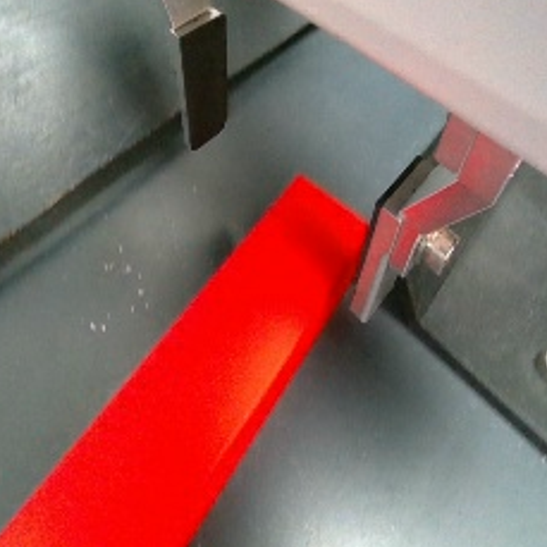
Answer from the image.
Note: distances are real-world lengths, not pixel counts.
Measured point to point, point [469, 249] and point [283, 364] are 0.10 meters apart.
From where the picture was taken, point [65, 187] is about 0.17 meters away.
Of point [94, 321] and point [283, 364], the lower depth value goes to point [283, 364].
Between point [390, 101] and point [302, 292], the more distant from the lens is point [390, 101].
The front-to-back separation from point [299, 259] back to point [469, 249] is 0.03 meters.
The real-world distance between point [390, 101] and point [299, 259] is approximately 0.13 meters.
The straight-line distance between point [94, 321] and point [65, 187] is 0.06 meters.
